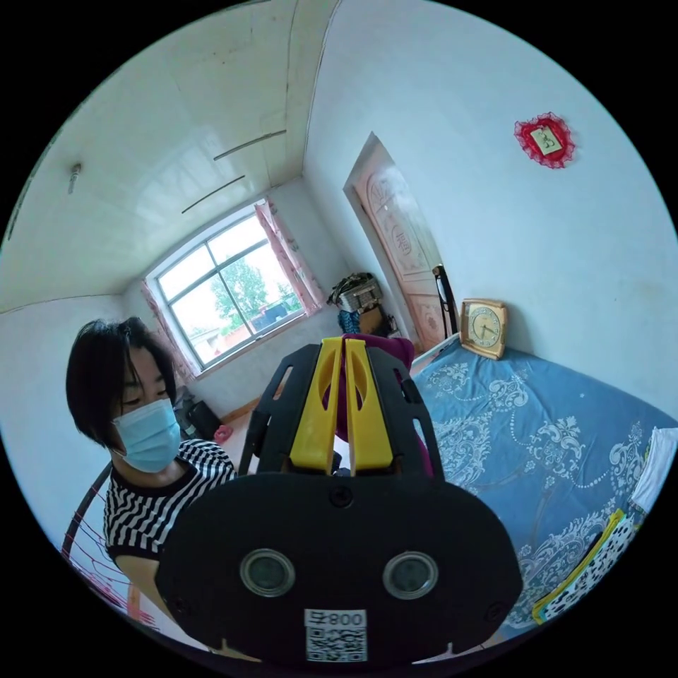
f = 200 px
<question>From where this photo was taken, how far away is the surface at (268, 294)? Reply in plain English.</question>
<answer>Roughly 3.63 m.</answer>
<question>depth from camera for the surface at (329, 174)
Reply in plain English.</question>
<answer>About 2.18 m.</answer>
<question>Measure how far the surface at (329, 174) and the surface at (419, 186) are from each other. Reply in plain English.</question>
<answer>Around 1.78 m, point to point.</answer>
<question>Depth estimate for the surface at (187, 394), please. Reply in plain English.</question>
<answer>It's 3.59 m away.</answer>
